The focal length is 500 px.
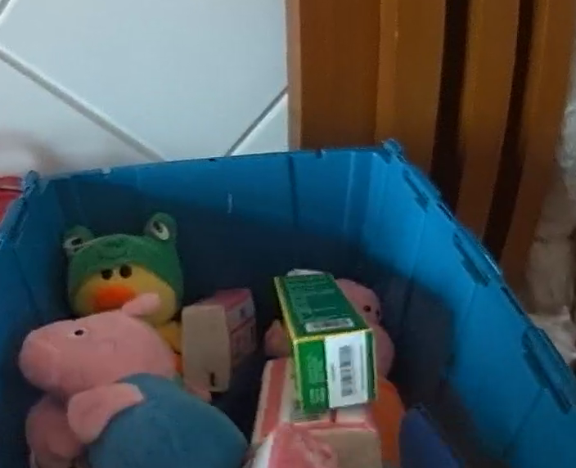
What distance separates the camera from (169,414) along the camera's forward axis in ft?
1.00

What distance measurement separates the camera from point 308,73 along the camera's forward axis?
25.75 inches

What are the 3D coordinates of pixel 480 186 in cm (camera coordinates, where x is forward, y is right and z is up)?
(80.2, 32.5, 7.9)

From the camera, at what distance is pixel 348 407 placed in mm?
330

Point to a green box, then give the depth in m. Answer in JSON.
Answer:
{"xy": [326, 344], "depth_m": 0.317}

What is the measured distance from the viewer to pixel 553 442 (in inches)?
9.99

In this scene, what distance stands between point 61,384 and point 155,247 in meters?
0.20

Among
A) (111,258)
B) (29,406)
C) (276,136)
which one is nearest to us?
(29,406)

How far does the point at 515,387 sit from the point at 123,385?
0.858 ft

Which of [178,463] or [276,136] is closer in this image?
[178,463]

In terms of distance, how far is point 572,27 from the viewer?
2.300ft

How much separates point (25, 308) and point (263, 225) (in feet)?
0.89

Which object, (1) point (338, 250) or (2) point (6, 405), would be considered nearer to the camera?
(2) point (6, 405)

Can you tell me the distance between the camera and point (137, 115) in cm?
72.0

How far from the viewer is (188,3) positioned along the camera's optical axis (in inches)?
25.95

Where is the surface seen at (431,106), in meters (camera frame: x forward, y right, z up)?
(0.693, 0.211, 0.181)

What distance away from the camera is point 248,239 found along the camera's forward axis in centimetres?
56.4

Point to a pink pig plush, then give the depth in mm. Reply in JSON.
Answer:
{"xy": [120, 402], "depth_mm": 301}

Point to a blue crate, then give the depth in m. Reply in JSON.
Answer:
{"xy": [488, 320], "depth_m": 0.340}

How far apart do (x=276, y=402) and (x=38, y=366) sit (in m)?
0.18
